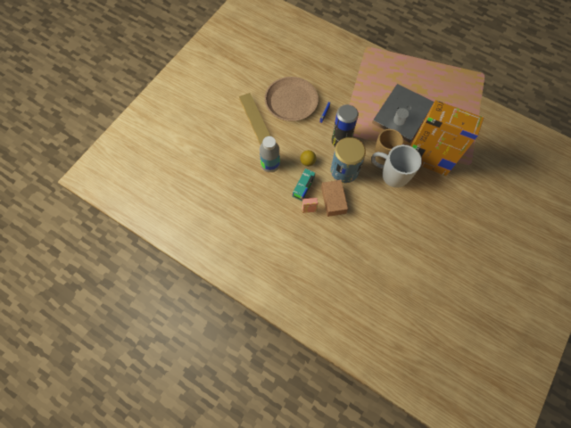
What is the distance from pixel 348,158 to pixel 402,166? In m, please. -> Around 0.192 m
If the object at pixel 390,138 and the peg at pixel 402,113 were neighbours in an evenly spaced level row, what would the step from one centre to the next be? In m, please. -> Around 0.100 m
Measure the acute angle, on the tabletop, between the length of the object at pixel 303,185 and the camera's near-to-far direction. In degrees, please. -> Around 25 degrees
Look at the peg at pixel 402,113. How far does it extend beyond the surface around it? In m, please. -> Around 0.033 m
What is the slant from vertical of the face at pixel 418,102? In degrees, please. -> Around 90 degrees
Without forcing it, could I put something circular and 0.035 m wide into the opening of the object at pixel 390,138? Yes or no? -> Yes
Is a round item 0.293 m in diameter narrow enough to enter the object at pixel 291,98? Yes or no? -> No
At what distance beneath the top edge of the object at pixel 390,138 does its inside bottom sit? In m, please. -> Around 0.058 m
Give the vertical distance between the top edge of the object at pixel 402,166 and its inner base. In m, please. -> Around 0.087 m
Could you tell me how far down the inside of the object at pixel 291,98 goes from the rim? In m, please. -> Around 0.014 m
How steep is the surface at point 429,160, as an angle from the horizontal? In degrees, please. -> Around 90 degrees
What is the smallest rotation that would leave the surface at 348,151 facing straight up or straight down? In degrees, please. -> Around 0 degrees
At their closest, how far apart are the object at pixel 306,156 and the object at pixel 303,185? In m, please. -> Around 0.013 m
